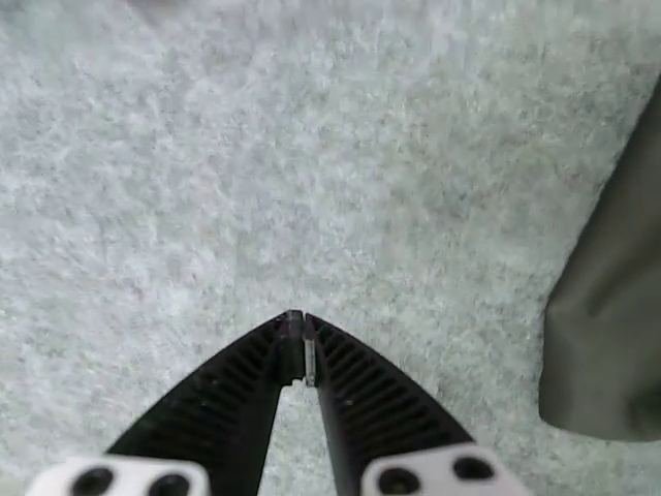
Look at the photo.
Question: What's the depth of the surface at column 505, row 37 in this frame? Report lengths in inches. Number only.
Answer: 6

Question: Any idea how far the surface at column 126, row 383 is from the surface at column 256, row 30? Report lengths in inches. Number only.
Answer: 6

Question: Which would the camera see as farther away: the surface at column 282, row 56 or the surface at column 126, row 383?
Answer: surface at column 126, row 383

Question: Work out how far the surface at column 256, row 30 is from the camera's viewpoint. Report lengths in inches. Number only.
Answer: 6

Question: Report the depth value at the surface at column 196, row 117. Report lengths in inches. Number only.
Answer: 7

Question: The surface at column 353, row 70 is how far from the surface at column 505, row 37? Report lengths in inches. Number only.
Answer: 2

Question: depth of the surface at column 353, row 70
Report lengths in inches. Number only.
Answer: 6

